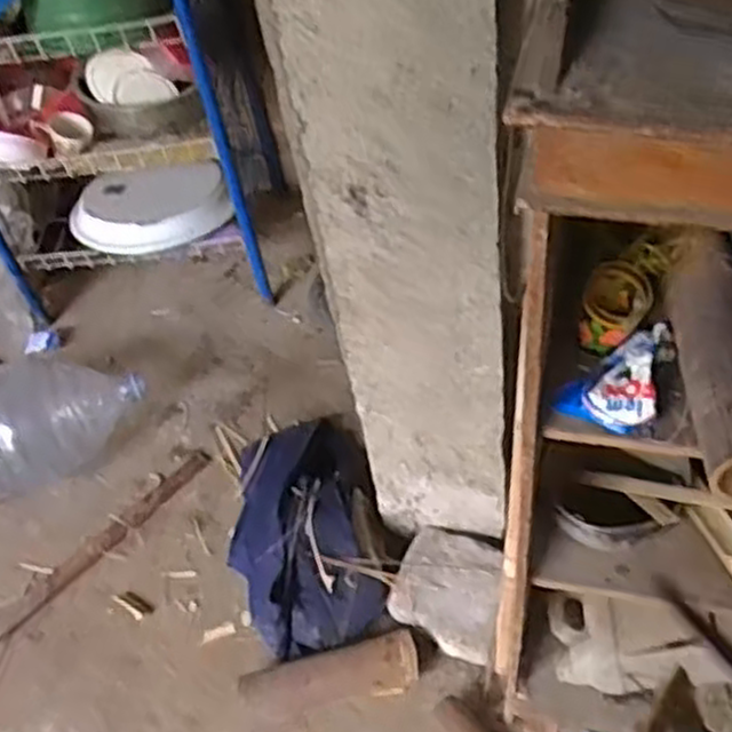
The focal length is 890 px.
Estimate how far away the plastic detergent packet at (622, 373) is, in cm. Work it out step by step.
Opposite edges: (554, 411), (669, 326)
Physical span ~ 14.6 cm
Apparent span = sqrt((669 - 554)**2 + (411 - 326)**2) = 143 px
Depth = focal length * physical span / apparent span = 890 * 14.6 / 143 = 90.9 cm
